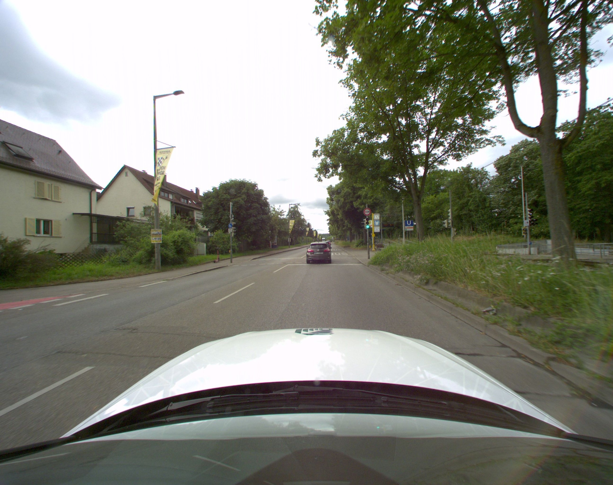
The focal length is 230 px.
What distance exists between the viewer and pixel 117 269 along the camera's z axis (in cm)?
1263

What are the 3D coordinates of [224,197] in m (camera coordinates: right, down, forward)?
(-10.67, -5.28, 28.21)

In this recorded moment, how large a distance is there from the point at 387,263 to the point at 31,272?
1577cm

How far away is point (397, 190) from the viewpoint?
41.5ft

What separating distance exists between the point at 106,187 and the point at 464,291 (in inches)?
1610

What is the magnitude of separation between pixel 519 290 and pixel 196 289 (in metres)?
8.78

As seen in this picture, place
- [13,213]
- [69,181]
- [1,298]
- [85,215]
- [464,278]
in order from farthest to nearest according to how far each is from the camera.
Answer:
[85,215] → [69,181] → [13,213] → [1,298] → [464,278]

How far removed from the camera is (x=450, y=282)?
580cm

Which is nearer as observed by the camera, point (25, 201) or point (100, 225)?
point (25, 201)

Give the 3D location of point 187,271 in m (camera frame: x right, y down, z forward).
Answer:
(-7.51, 1.84, 13.95)

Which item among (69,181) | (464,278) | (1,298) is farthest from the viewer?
(69,181)

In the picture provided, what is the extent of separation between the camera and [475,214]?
3023 cm

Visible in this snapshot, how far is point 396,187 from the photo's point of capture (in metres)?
12.7

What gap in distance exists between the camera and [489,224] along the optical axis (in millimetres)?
28667

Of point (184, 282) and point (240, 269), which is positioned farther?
point (240, 269)

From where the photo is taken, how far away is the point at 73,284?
10.1 meters

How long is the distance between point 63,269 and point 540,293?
58.3 feet

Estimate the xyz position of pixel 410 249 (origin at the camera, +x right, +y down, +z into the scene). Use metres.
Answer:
(4.33, 0.35, 10.00)

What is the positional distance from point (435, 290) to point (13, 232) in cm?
2649

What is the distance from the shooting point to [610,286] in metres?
3.07

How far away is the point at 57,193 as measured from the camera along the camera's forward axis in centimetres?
1902

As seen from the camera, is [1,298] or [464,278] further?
[1,298]

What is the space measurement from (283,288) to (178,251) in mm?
12365
